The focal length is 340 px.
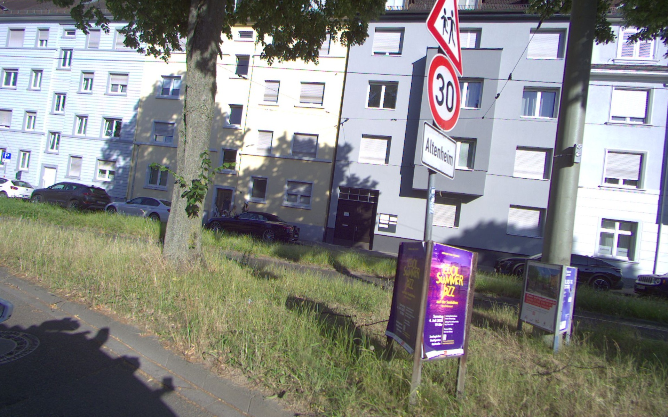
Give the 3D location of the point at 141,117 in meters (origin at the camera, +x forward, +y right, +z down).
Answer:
(23.91, -13.49, -6.72)

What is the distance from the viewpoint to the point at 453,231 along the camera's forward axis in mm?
18987

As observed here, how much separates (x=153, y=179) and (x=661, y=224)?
30023mm

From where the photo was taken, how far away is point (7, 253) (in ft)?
18.3

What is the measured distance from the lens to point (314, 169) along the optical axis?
69.0ft

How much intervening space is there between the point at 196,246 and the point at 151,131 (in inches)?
847

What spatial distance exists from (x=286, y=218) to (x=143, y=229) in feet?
32.2

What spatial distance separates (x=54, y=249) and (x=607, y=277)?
1783 centimetres

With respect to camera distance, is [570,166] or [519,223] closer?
[570,166]

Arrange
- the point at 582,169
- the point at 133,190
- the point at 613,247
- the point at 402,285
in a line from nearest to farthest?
1. the point at 582,169
2. the point at 402,285
3. the point at 613,247
4. the point at 133,190

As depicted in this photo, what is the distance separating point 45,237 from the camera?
7.45 m

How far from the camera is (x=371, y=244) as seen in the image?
2026cm

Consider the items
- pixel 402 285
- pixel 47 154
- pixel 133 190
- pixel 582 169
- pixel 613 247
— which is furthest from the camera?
pixel 47 154

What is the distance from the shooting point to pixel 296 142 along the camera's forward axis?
21553 mm

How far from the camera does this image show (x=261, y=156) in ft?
71.5

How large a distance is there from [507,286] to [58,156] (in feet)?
100

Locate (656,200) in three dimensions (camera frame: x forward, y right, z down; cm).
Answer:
(1708, 1596, -83)

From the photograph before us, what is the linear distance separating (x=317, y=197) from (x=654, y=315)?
1573 cm

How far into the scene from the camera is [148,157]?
23646 mm

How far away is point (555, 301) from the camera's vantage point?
183 inches

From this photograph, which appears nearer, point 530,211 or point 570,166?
point 570,166

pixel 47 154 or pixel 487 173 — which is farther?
pixel 47 154

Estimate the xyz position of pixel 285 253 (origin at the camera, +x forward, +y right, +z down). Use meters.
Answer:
(11.22, -1.65, 1.12)
